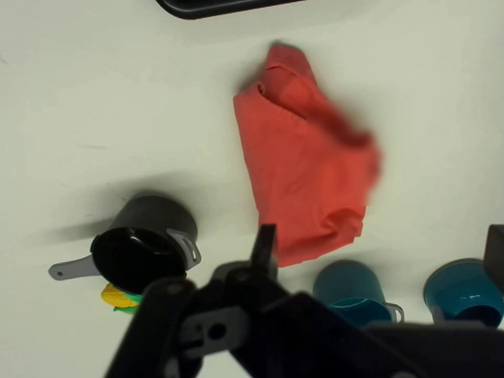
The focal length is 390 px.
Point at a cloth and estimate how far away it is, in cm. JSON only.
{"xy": [302, 173], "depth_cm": 42.8}
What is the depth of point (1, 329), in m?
0.646
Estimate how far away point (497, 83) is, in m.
0.466
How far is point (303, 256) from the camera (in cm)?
47.6
